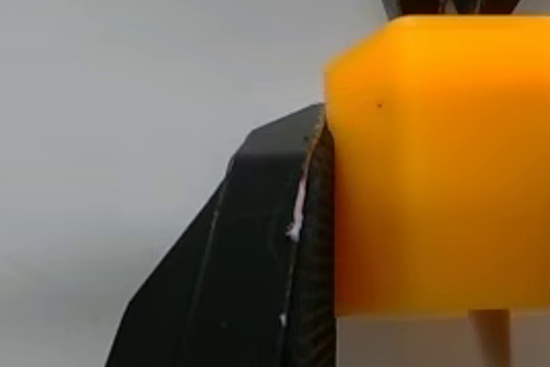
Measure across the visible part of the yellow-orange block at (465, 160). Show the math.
True size ≈ 3.0 cm
Endpoints: (458, 16), (474, 313)
Size in the image = √((474 − 458)² + (313 − 16)²) = 297 px
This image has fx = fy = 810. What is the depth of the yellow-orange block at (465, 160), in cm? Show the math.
Depth = focal length × true size / size in the image = 810 × 3.0 / 297 = 8.2 cm
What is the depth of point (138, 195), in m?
0.103
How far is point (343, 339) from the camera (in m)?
0.094
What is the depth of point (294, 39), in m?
0.109
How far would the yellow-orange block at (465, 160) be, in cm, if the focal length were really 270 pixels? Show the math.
Depth = focal length × true size / size in the image = 270 × 3.0 / 297 = 2.7 cm
